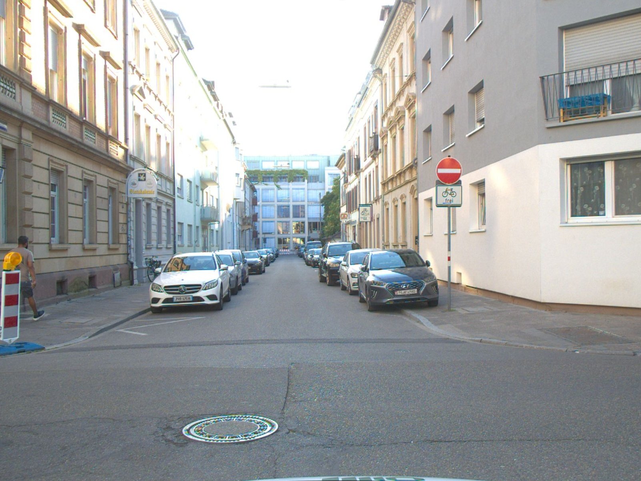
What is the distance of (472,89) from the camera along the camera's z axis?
1866 centimetres

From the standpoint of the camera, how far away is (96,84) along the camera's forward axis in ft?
72.2

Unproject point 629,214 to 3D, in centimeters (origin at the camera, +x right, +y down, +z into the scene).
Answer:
(615, -49, 1269)

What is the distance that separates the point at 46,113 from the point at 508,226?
12378mm

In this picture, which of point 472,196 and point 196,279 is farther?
point 472,196

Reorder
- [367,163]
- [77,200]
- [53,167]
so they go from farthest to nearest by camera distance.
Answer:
[367,163] > [77,200] > [53,167]

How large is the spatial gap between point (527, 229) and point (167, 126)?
24529mm

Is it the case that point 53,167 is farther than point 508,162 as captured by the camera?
Yes

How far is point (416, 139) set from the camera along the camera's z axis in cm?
2839

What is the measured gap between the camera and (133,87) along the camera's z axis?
1053 inches

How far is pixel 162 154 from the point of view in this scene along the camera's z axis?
33579 mm

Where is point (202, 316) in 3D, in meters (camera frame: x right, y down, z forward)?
(-2.78, 1.70, 15.33)

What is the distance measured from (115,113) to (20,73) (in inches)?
361

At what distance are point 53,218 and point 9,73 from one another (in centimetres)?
454

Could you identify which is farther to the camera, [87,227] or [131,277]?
[131,277]

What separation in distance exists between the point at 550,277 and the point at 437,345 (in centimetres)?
459

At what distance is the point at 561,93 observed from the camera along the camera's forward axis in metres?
13.3

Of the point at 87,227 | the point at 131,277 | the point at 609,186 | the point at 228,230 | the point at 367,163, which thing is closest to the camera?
the point at 609,186

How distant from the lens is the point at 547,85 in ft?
44.0

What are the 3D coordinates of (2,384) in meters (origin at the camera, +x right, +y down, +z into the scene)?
(-3.60, 1.55, 7.45)

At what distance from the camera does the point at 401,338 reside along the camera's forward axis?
1110 cm

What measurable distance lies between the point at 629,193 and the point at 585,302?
225cm

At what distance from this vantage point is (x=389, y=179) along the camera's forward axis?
3432 centimetres
